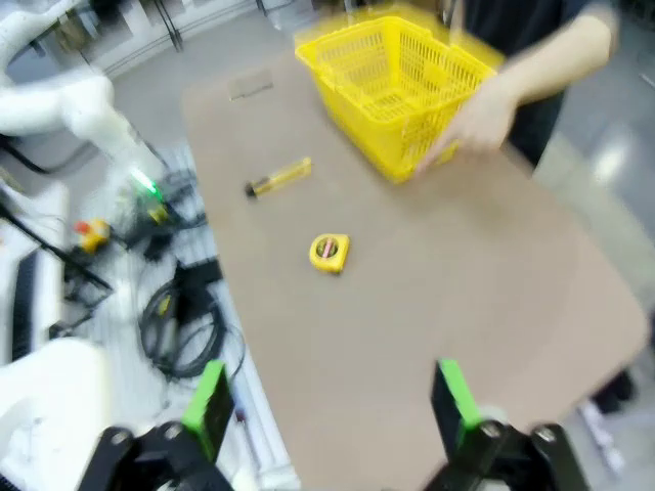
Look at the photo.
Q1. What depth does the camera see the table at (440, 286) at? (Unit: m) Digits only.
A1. 0.547

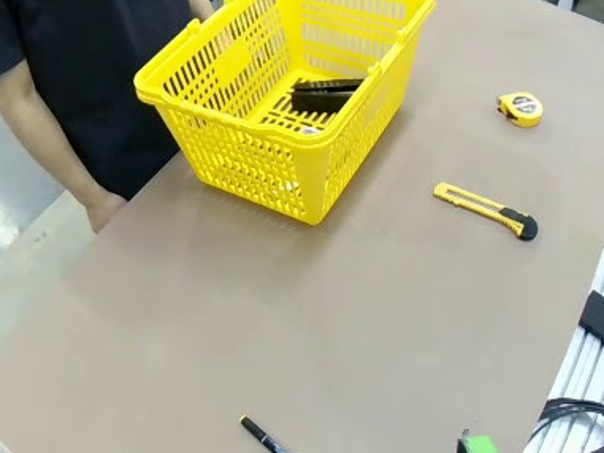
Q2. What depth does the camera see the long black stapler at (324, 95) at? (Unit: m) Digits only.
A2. 0.843

